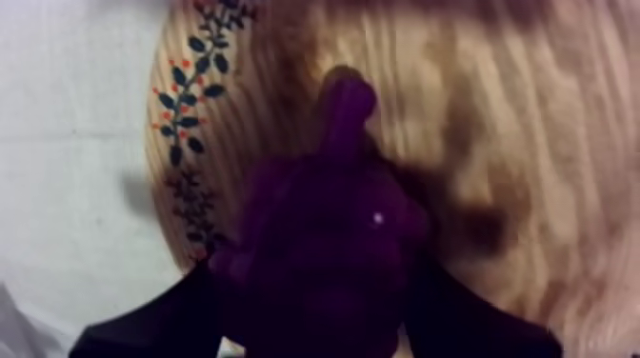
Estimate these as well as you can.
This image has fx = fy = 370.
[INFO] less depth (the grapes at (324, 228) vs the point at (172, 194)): The grapes at (324, 228)
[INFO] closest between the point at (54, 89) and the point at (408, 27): The point at (408, 27)
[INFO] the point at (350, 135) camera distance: 10.6 centimetres
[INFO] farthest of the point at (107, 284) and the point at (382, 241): The point at (107, 284)
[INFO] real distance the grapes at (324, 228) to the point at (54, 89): 15.3 centimetres
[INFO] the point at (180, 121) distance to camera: 13.3 centimetres
